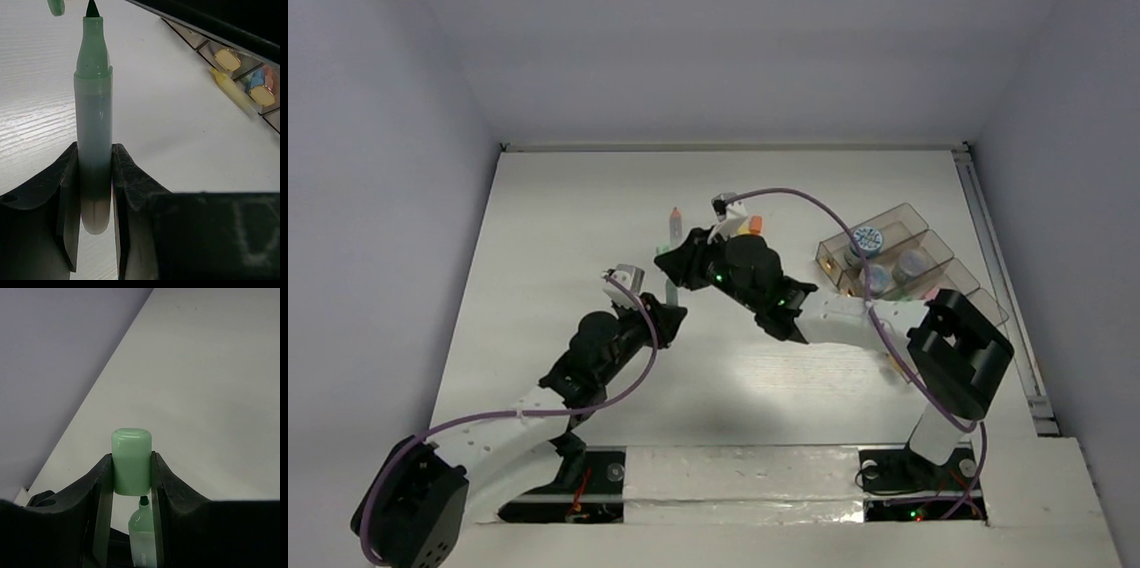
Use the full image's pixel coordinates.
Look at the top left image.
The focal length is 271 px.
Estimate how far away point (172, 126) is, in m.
0.341
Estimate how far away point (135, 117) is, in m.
0.319
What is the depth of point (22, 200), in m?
0.072
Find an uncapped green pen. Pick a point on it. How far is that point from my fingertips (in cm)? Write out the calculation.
Where the fingertips would meet: at (97, 148), depth: about 14.9 cm
Uncapped green pen: at (93, 149), depth: about 10.4 cm
Forward = object depth - fingertip depth = 10.4 - 14.9 = -4.5 cm
Right of the fingertips: about 0.0 cm
Down from the fingertips: about -0.4 cm
Distance = sqrt(forward^2 + right^2 + down^2) = sqrt((-4.5)^2 + 0.0^2 + (-0.4)^2) = 4.5 cm
